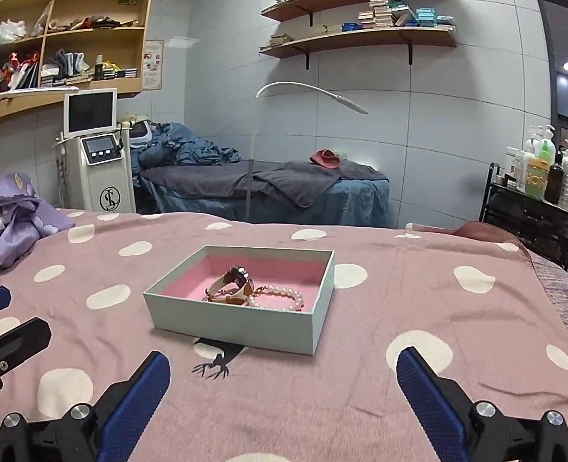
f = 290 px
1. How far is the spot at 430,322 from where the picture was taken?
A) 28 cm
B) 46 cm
A
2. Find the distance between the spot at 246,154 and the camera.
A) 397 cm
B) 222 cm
B
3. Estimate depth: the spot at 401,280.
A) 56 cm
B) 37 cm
B
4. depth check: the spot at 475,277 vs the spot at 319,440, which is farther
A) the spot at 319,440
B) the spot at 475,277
B
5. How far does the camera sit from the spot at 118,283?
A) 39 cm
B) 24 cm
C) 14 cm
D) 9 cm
A
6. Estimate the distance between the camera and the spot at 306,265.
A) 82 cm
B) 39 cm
B
